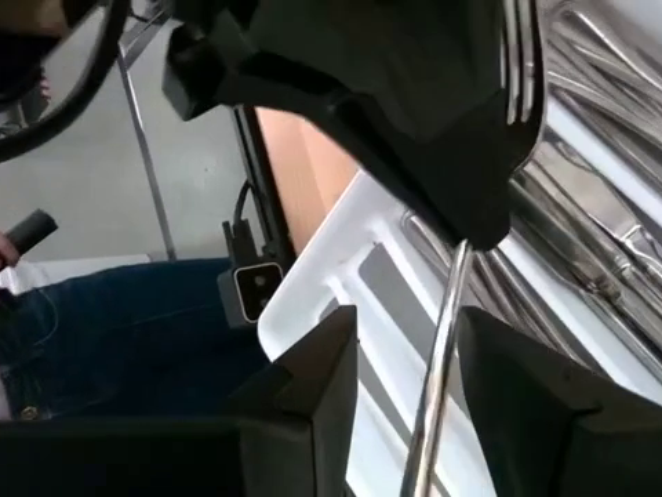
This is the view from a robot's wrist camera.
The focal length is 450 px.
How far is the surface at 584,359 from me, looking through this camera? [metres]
0.205 metres
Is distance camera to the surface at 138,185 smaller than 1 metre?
Nope
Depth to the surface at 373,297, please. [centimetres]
31.9 centimetres
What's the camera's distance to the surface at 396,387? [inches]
11.1 inches
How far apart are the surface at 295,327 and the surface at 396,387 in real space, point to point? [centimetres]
9.9 centimetres
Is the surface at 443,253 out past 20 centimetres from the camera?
Yep
